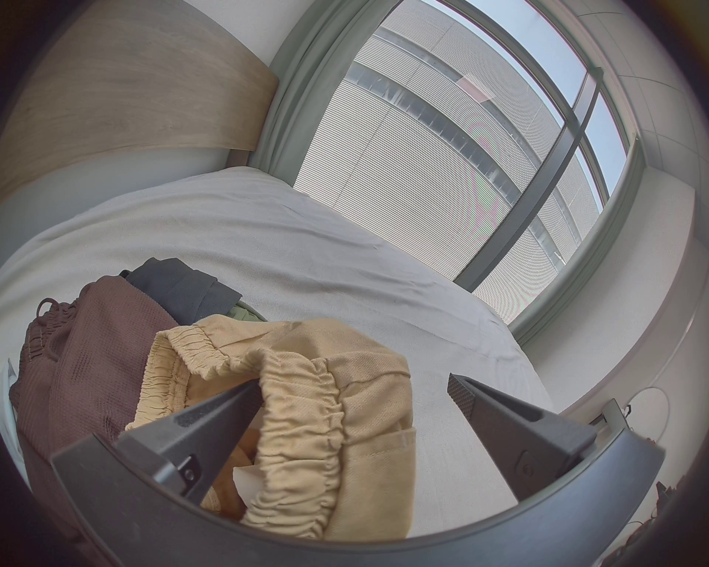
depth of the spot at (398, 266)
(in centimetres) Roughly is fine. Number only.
79

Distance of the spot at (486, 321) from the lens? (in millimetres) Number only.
917

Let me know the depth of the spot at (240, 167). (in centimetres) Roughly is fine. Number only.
72

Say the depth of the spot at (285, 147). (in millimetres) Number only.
784

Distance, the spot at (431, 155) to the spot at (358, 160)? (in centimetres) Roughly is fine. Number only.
42

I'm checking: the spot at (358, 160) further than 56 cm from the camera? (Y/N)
Y

